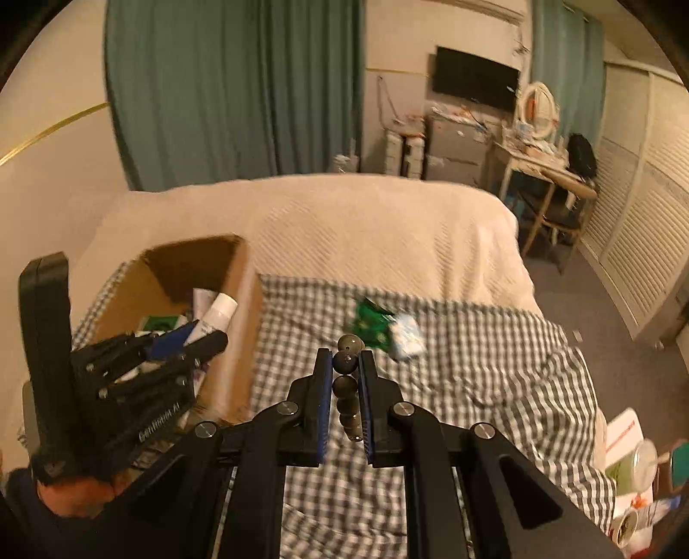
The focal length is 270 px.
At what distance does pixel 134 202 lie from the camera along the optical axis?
0.721 m

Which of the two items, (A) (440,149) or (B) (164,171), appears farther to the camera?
(A) (440,149)

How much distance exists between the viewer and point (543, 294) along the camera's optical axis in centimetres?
136.5

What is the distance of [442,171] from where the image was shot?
1.709 meters

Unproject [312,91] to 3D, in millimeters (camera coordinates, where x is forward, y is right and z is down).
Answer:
(1766, -268, -1644)

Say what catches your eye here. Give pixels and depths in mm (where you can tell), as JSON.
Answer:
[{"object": "grey checked cloth", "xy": [473, 387], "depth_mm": 348}, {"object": "box", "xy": [241, 326], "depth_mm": 323}, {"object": "dark bead bracelet", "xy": [345, 389]}, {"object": "pale blue-white packet", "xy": [407, 336], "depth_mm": 404}, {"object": "tube", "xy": [219, 311], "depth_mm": 190}, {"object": "cream cover", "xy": [366, 224], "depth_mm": 552}]

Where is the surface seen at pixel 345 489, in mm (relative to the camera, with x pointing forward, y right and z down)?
(253, 0, 247)

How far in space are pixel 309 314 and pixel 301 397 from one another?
0.365 metres

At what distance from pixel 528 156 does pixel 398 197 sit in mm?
1678

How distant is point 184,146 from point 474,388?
5.384 feet

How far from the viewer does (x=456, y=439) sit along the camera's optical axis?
62 mm

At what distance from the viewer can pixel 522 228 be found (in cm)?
187.3

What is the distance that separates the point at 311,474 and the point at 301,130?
7.924 ft

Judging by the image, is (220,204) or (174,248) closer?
(174,248)

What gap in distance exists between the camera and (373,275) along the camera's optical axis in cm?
49.6

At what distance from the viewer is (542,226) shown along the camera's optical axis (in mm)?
1951

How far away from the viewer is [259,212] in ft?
1.922

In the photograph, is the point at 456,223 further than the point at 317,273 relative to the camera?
Yes
